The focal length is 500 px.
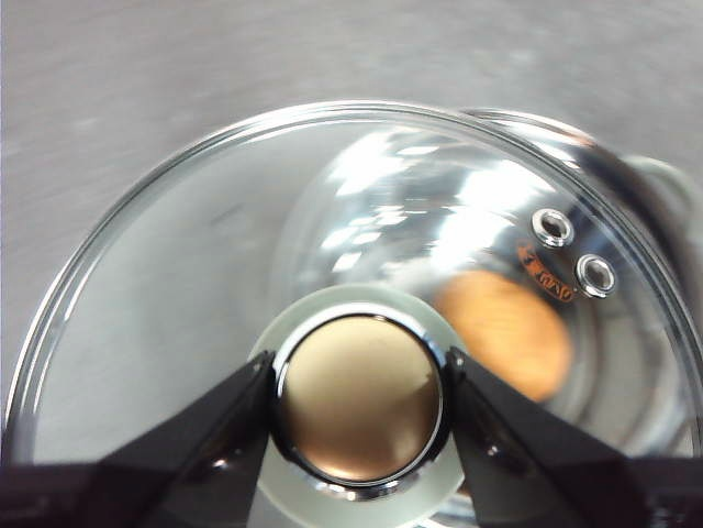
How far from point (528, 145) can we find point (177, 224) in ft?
0.999

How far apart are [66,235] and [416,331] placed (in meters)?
0.395

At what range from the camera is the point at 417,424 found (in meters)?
0.090

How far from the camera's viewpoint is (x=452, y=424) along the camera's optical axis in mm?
112

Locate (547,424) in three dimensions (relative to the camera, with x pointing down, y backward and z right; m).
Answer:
(0.025, -0.080, 0.030)

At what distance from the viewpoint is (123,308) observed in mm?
405

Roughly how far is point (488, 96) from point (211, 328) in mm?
337

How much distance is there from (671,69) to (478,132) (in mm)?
444

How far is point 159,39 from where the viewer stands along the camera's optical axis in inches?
19.31

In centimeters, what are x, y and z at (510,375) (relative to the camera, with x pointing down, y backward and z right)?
(5.8, -26.2, 7.9)

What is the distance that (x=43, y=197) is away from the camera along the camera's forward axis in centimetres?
42.4

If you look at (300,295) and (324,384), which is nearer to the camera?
(324,384)

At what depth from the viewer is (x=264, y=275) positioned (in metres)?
0.410

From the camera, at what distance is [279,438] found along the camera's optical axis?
0.281 ft

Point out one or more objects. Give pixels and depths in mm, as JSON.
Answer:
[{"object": "lid", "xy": [176, 297], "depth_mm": 407}, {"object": "potato", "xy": [509, 333], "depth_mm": 258}]

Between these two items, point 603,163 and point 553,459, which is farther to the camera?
point 603,163

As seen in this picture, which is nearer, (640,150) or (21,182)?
(21,182)

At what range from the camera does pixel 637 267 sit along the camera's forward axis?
201 millimetres
